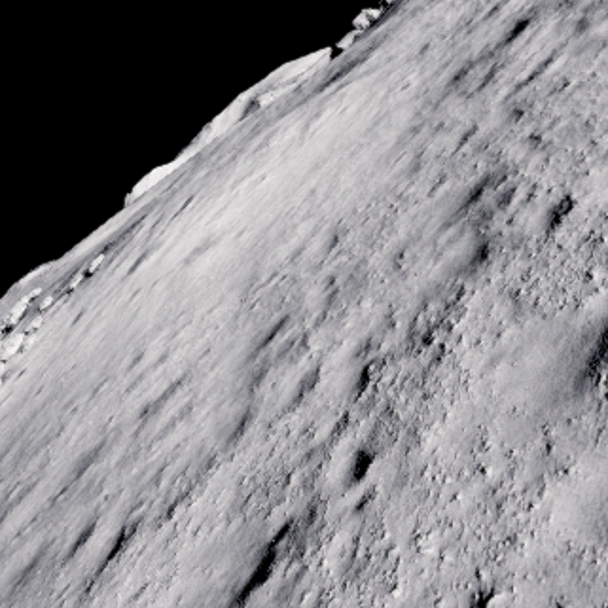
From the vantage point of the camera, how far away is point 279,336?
1023 centimetres

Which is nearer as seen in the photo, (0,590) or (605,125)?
(605,125)

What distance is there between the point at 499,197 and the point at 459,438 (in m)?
4.13

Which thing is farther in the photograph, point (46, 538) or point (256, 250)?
point (256, 250)

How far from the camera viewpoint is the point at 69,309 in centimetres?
1902

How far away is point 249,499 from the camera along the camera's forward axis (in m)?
7.80

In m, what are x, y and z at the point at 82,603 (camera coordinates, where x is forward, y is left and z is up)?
(8.62, 2.78, -3.67)

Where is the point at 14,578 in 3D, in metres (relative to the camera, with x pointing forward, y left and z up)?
(10.39, 4.39, -4.05)

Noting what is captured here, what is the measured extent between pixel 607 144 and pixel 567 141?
0.82m

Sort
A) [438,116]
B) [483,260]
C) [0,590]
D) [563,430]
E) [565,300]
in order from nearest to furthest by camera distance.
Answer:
[563,430] → [565,300] → [483,260] → [0,590] → [438,116]

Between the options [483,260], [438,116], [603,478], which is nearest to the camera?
[603,478]

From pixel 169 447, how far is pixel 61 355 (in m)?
7.95

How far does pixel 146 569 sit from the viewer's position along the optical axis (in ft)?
26.8

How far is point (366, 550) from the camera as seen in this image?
6.01 m

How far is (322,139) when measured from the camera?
16486 millimetres

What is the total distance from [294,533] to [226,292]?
6.82m

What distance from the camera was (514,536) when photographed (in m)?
5.04

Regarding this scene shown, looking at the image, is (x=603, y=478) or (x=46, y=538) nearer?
(x=603, y=478)

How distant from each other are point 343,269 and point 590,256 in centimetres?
457

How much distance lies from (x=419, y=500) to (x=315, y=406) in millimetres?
2498

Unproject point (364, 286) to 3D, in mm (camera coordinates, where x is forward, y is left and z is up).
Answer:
(9554, -959, 325)

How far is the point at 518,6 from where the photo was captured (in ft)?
51.6

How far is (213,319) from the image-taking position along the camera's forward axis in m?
12.5
